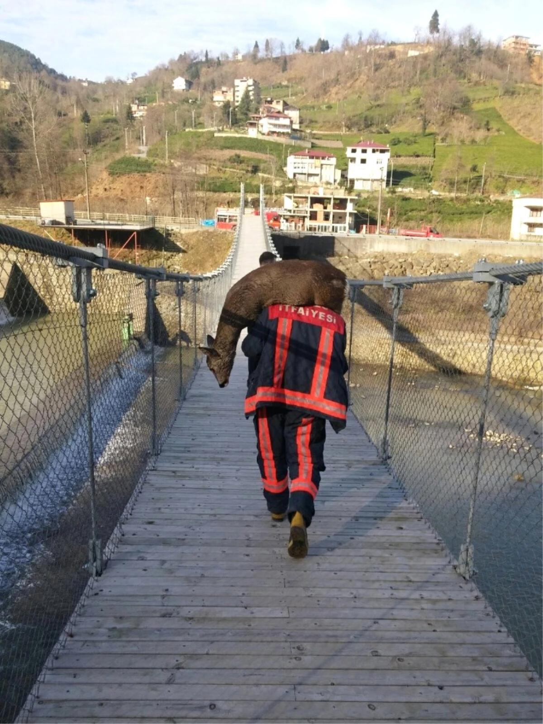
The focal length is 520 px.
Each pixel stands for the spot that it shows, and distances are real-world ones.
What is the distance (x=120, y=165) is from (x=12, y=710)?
52703mm

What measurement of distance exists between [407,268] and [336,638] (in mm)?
27197

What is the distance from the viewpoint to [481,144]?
58062 millimetres

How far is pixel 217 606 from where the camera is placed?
217 cm

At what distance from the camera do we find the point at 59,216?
28.2m

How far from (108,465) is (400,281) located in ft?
20.7

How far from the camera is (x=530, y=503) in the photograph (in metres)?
8.66

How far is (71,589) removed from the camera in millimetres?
5801

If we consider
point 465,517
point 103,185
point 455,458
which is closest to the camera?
point 465,517

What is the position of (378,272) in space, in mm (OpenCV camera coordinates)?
(5557, -4684, 26953)

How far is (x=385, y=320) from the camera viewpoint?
1709 centimetres

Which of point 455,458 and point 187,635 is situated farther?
point 455,458

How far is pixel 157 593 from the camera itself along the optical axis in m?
2.24

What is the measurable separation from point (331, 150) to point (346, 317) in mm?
51658

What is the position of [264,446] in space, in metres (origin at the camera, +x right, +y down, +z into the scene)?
(-0.04, 0.43, 2.62)

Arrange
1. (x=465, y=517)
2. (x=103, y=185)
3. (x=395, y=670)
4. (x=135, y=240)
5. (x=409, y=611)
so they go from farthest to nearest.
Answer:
1. (x=103, y=185)
2. (x=135, y=240)
3. (x=465, y=517)
4. (x=409, y=611)
5. (x=395, y=670)

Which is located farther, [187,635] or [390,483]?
[390,483]

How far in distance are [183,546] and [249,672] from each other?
0.90m

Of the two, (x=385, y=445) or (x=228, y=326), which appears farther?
(x=385, y=445)

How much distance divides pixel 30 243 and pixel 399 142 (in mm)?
67307

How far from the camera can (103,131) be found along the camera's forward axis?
64.8 m

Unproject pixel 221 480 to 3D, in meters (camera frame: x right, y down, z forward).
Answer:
(-0.33, 0.79, 3.45)

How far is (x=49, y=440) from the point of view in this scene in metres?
9.25
